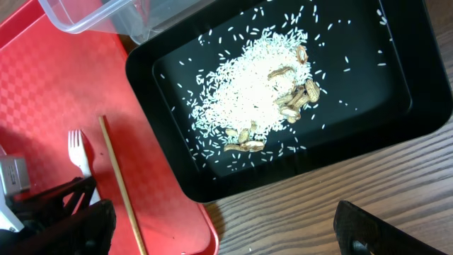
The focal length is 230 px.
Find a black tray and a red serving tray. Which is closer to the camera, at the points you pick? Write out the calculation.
Black tray: pixel (395, 94), depth ≈ 23.2 cm
Red serving tray: pixel (65, 87), depth ≈ 31.4 cm
Depths: 23.2 < 31.4
Closer: black tray
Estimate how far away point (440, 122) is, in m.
0.198
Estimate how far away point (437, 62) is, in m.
0.188
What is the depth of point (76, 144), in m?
0.329
